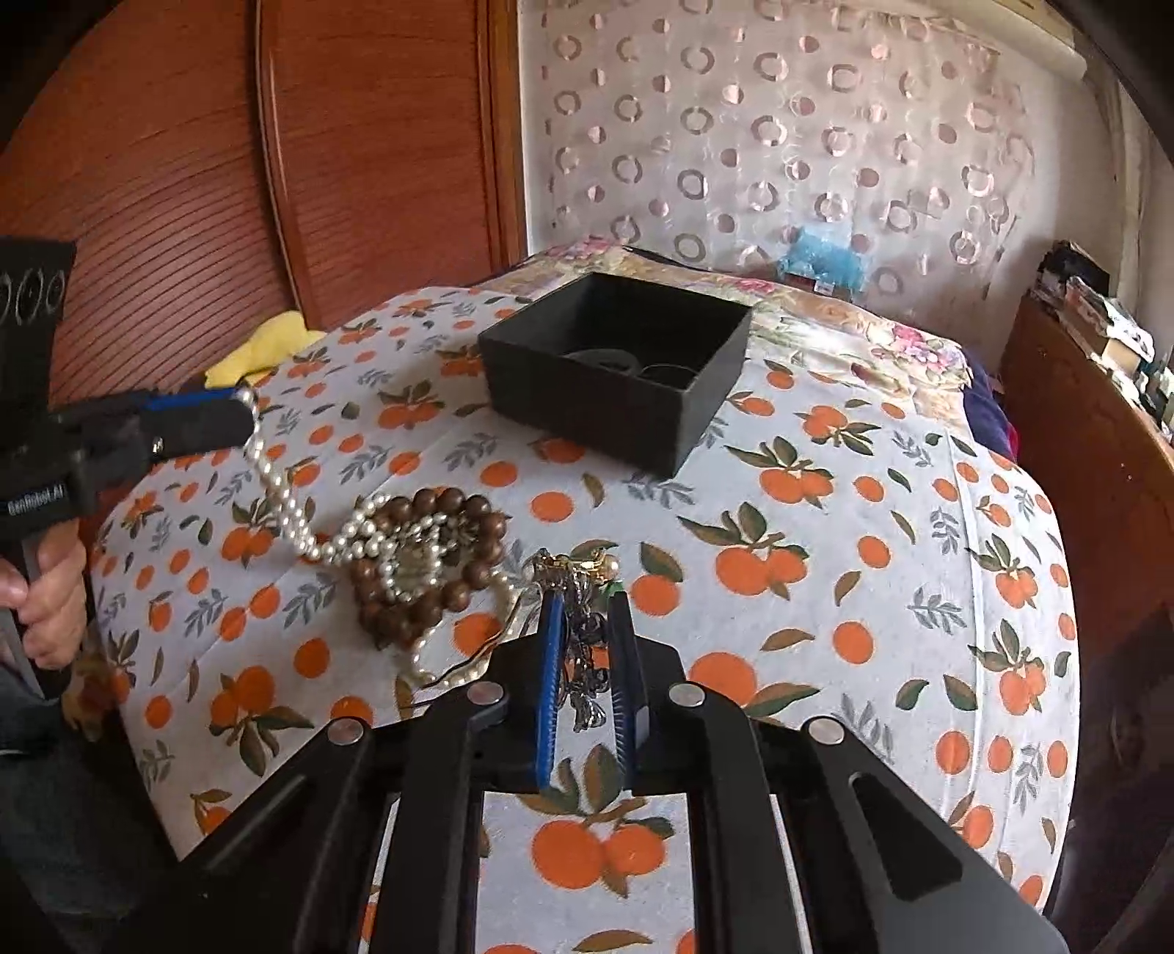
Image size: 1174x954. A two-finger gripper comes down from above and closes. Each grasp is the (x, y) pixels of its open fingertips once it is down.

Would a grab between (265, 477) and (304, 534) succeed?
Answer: Yes

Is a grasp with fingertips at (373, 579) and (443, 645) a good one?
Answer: No

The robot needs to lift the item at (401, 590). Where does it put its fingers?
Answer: [[254, 504], [320, 493]]

